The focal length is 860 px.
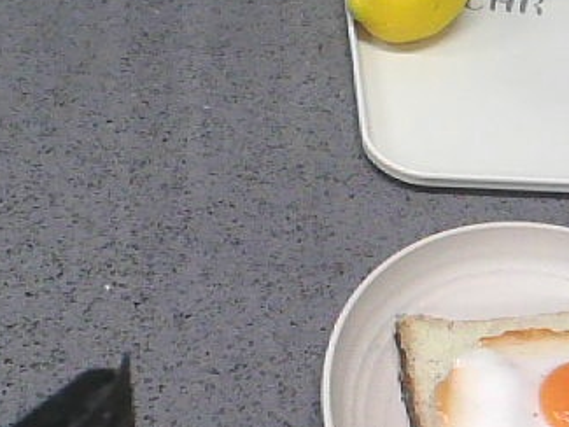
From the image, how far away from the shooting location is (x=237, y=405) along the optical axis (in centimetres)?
34.8

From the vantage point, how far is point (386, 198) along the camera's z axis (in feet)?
1.434

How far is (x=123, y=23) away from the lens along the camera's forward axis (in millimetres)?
524

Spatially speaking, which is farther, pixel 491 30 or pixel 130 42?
pixel 491 30

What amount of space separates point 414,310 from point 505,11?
281mm

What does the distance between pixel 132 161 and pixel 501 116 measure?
0.689 feet

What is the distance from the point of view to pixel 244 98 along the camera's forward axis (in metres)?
0.484

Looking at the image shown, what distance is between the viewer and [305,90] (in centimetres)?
49.4

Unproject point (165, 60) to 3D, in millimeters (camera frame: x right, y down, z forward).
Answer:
(-67, -88, 502)

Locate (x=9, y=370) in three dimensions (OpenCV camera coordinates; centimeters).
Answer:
(-10.7, 6.2, 35.2)

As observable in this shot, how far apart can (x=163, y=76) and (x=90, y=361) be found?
192mm

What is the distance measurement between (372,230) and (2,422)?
18.5 cm

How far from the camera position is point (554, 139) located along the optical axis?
480 mm

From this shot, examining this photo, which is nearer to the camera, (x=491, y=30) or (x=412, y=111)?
(x=412, y=111)

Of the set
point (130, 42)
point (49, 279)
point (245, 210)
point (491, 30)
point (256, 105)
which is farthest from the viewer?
point (491, 30)

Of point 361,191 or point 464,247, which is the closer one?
point 464,247

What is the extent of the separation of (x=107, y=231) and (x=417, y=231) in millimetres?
148

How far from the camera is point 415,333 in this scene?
1.168 ft

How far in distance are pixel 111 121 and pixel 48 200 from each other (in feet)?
0.207

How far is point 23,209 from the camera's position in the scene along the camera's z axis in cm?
41.3

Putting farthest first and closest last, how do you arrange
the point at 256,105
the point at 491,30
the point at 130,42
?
the point at 491,30
the point at 130,42
the point at 256,105

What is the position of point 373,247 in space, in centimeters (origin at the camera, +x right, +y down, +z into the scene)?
(4.3, 1.7, 41.4)

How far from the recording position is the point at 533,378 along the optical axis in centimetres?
33.5
